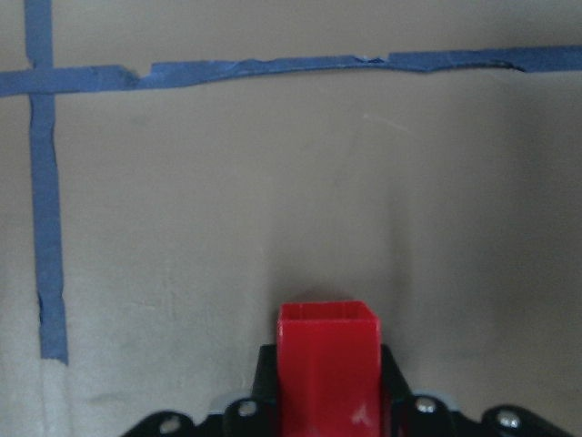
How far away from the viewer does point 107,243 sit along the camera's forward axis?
15.9 centimetres

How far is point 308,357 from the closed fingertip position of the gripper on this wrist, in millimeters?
34

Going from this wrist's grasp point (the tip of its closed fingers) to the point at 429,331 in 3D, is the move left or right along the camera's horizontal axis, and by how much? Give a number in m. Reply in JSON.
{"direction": "right", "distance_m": 0.041}

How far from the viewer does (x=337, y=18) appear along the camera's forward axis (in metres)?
0.161

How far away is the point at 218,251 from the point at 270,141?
4.6cm

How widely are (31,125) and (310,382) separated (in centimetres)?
13.8

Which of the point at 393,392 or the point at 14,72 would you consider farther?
the point at 14,72

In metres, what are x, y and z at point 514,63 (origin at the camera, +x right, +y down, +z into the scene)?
(0.085, -0.060, 0.163)

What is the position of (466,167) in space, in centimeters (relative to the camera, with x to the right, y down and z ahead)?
(6.6, -1.9, 16.2)

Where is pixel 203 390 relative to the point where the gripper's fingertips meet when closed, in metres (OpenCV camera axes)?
(-0.046, 0.007, 0.000)

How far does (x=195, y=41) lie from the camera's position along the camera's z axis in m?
0.160

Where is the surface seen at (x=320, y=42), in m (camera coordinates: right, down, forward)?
(0.011, -0.067, 0.161)

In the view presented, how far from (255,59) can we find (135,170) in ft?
0.204

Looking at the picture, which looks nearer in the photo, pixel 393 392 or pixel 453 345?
pixel 393 392

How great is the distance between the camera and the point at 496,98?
6.39 inches

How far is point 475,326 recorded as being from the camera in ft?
0.533

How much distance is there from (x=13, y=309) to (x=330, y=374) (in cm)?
12.1

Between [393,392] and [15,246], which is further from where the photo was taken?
[15,246]

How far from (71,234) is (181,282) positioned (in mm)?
45

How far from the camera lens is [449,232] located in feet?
0.532

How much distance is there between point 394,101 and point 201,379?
0.422 feet

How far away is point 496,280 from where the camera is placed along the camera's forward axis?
163mm

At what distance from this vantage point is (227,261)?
0.526 ft

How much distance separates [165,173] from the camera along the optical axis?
160 millimetres
